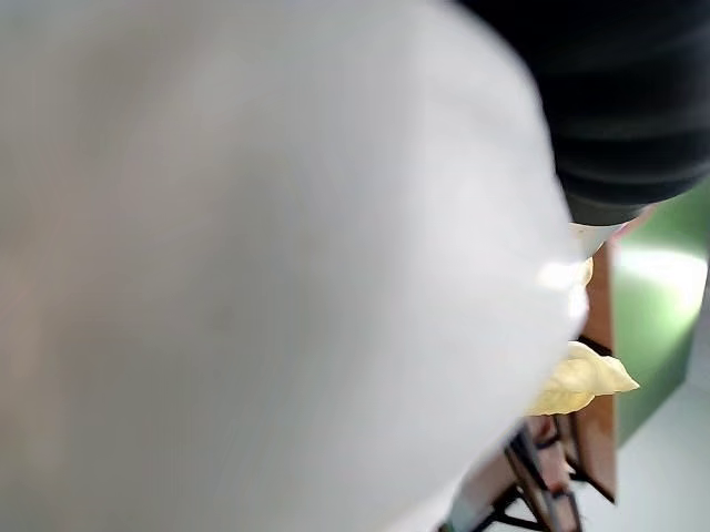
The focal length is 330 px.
> How far is pixel 188,444 from where the picture was taken, in mm?
72 mm.
> So how far away from us is pixel 20,44 in this picture, in mm?
69 mm.
> how far away is pixel 257,351 from the camera in this shot
In mm, please.
72 mm.
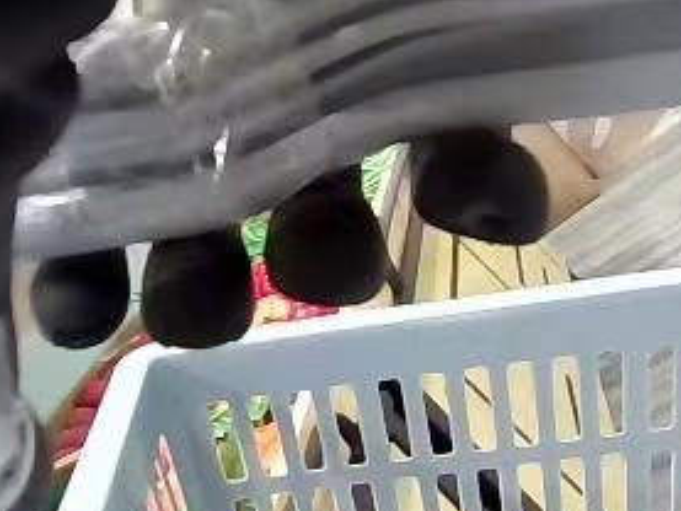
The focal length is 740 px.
> How far is pixel 355,369 from where the picture was taken, in mm?
284 mm.
> So how far away from us is pixel 239,490 in this picture, in mm?
301 mm.
> how far away is pixel 65,273 from the camera in this shot
In mm, please.
109 mm.
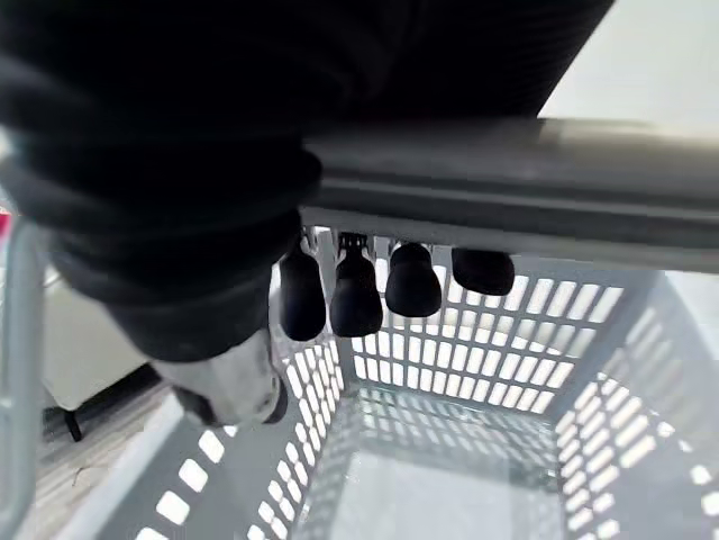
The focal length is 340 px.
> How far is pixel 712,223 from where the picture was taken, in mm?
66 mm.
> So how far away from us is pixel 501,170 in this picture, in mm?
70 mm.
> how far away is pixel 501,151 from the camera in this shot
In mm, please.
69 mm.
